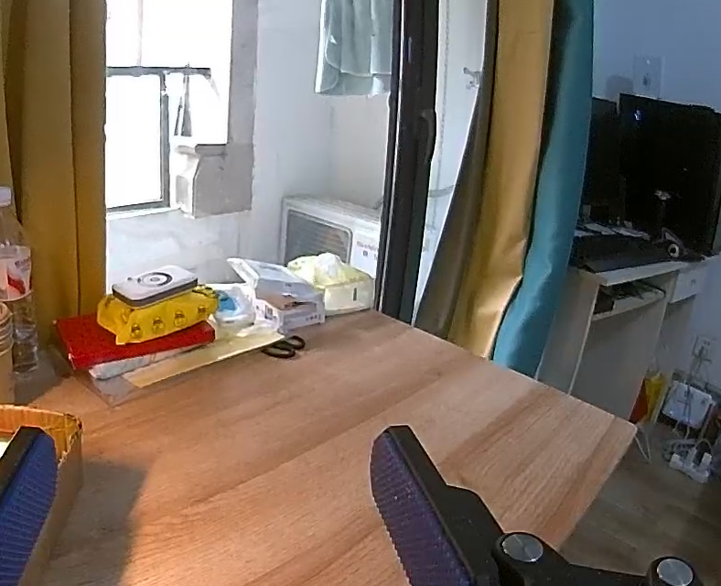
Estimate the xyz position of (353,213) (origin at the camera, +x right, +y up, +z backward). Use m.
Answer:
(-0.025, 0.332, -2.378)

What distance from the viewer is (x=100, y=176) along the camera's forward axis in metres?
0.600

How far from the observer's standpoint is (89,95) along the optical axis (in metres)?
0.550

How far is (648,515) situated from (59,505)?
5.593 ft

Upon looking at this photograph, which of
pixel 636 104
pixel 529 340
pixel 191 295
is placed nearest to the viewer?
pixel 191 295

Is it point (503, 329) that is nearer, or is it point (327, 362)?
point (327, 362)

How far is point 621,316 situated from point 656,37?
1.063m

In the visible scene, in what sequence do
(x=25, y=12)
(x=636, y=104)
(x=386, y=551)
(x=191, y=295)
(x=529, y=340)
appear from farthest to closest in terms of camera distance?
1. (x=636, y=104)
2. (x=529, y=340)
3. (x=191, y=295)
4. (x=25, y=12)
5. (x=386, y=551)

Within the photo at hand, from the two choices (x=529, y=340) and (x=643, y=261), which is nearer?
(x=529, y=340)

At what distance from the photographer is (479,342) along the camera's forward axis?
132.0cm

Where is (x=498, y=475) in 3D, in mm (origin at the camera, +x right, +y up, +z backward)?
(139, -171, -516)

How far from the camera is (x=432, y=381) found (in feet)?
2.206

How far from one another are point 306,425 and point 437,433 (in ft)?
0.451

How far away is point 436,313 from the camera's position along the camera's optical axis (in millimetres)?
1363

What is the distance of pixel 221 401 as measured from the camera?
589mm

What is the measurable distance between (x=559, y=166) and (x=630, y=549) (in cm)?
106.2

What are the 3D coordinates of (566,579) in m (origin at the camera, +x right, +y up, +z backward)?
(0.035, -0.044, -0.077)

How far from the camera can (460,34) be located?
1697 mm

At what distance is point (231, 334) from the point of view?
0.706m

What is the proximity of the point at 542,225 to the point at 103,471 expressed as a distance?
3.293 ft

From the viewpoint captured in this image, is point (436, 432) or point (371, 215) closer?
point (436, 432)

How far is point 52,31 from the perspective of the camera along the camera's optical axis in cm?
49.5

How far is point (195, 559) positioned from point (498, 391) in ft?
1.350
